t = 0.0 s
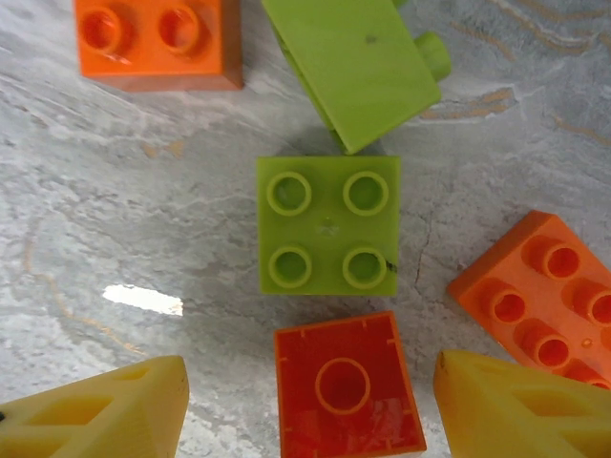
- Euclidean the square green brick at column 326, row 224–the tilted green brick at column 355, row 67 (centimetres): 3.2
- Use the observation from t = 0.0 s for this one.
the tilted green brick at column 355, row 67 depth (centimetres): 6.5
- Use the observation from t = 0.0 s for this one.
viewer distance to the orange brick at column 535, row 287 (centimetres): 9.2
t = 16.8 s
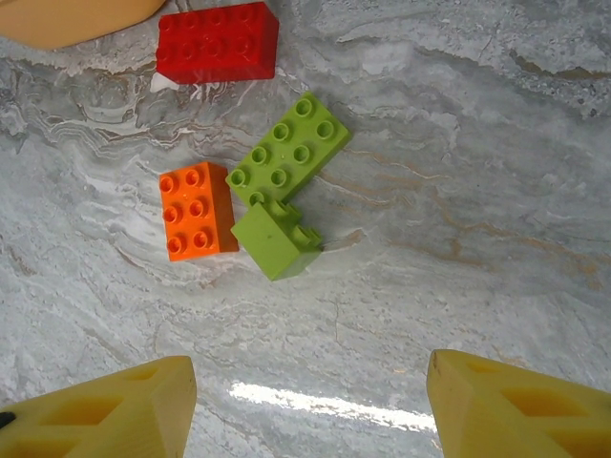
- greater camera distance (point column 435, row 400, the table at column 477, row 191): table at column 477, row 191
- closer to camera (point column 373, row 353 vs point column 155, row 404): point column 155, row 404
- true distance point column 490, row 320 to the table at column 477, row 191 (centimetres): 5.7
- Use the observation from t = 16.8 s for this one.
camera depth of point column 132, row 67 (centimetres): 23.4
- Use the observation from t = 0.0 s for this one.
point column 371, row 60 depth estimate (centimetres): 6.5
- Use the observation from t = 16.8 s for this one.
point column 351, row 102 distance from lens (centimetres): 18.6
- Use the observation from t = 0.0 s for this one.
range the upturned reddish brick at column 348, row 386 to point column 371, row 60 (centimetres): 7.1
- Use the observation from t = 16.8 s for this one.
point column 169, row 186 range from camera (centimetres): 19.7
